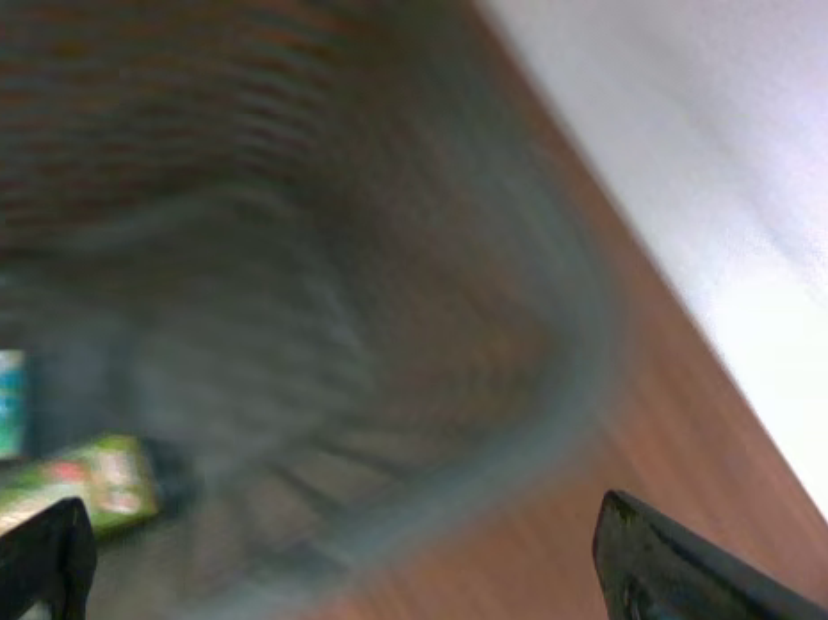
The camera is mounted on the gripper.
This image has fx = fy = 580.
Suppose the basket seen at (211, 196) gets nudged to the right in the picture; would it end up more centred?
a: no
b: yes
b
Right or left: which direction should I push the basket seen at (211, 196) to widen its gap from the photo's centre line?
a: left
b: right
a
